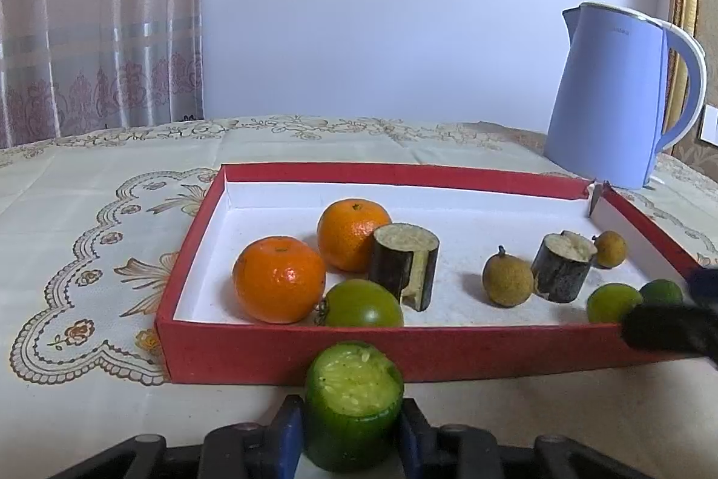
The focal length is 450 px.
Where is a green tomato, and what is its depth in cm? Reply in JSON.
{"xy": [356, 301], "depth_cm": 18.2}
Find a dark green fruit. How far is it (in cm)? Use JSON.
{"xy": [353, 386], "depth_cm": 13.9}
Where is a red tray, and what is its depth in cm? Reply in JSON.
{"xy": [212, 348], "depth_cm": 16.4}
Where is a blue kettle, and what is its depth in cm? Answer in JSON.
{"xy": [605, 132], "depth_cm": 46.0}
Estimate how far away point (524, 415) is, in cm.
17.6
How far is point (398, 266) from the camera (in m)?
0.214
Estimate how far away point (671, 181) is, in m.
0.561
